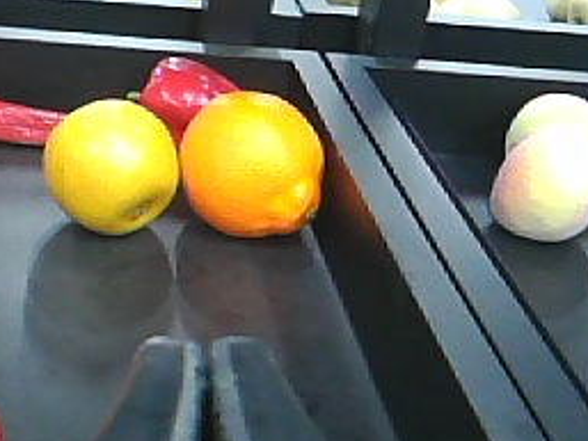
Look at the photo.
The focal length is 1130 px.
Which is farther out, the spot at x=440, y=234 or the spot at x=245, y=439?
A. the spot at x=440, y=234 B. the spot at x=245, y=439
A
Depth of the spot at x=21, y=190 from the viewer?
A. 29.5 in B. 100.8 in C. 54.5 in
A
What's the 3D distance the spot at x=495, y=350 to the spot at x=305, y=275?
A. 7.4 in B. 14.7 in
A
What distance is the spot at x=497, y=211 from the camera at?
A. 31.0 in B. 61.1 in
A
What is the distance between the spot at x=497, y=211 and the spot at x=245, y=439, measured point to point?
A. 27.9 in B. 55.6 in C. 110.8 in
A
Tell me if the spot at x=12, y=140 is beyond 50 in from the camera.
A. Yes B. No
B
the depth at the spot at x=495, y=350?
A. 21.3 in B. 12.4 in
A
